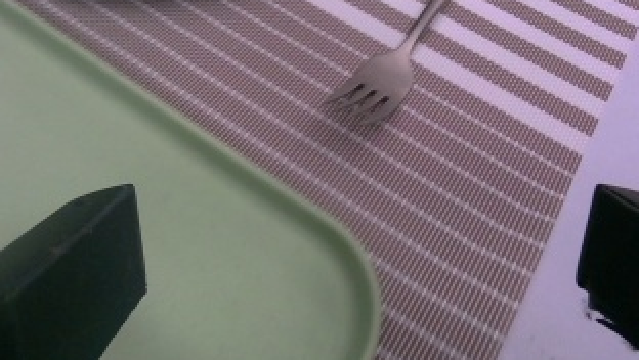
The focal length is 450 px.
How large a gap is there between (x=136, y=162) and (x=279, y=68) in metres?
0.07

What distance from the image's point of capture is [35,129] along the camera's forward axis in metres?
0.17

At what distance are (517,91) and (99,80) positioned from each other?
0.574 feet

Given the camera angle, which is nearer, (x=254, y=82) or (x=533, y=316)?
(x=533, y=316)

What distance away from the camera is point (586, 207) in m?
0.17

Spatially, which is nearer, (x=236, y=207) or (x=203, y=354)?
(x=203, y=354)

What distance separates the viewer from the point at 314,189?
16.7 centimetres

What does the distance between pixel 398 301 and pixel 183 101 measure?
113 mm

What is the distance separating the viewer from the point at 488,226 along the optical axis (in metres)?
0.17

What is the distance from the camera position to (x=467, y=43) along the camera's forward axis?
0.20 metres

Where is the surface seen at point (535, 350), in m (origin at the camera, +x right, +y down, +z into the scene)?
(0.073, 0.057, 0.149)

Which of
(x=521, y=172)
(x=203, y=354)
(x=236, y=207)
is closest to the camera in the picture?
(x=203, y=354)

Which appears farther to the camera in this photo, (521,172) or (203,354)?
(521,172)

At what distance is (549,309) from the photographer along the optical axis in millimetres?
156

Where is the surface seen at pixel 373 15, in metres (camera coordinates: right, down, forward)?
(0.025, -0.077, 0.207)

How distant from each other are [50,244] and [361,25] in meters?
0.17

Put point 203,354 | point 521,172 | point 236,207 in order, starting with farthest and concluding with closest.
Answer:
point 521,172 > point 236,207 > point 203,354

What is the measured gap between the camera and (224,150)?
160 millimetres

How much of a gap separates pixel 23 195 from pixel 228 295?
81 mm

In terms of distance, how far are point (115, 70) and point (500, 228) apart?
16.6cm

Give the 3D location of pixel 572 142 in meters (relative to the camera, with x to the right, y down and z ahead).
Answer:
(0.106, -0.016, 0.186)

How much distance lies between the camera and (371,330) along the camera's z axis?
0.14 meters

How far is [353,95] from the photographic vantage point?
0.19m
